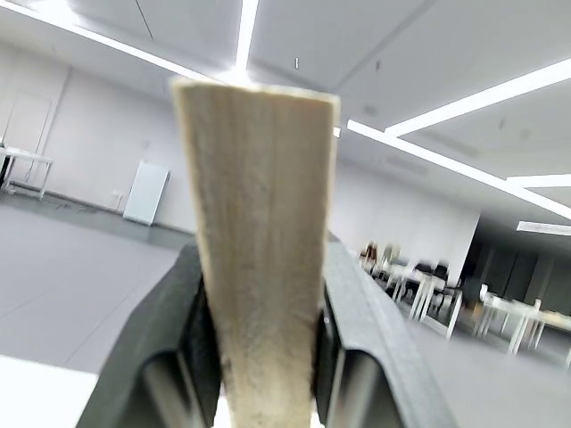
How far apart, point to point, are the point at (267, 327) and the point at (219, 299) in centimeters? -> 1.3
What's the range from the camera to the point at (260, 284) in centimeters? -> 5.9
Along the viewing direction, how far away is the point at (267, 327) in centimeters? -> 6.3
